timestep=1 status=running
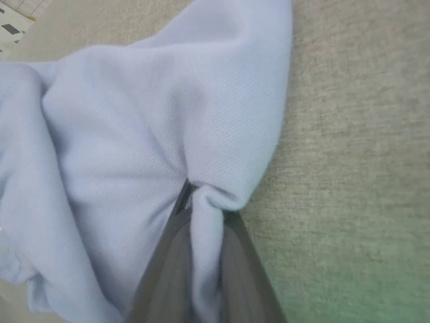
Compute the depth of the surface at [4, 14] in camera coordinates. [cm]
roughly 91.6 cm
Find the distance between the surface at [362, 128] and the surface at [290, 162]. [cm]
roughly 2.5 cm
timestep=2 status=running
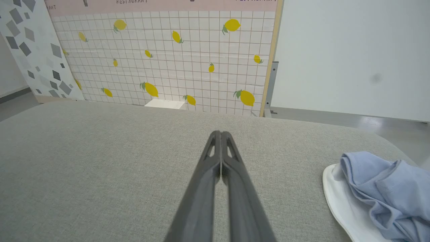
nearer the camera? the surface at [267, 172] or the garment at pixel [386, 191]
the garment at pixel [386, 191]
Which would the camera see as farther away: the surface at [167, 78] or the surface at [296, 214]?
the surface at [167, 78]
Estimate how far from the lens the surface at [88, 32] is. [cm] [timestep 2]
roughly 92.2 cm
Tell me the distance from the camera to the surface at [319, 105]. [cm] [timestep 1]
roughly 8.4 cm
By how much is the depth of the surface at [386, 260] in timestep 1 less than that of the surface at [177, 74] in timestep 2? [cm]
87.8 cm
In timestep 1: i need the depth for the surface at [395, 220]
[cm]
roughly 7.0 cm
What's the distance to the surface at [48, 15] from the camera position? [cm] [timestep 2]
roughly 91.0 cm
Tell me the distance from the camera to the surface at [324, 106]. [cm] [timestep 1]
roughly 8.3 cm
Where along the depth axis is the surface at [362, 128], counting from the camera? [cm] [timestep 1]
roughly 7.7 cm
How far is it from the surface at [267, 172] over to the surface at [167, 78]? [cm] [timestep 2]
roughly 85.5 cm
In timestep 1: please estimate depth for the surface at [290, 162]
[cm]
roughly 8.6 cm
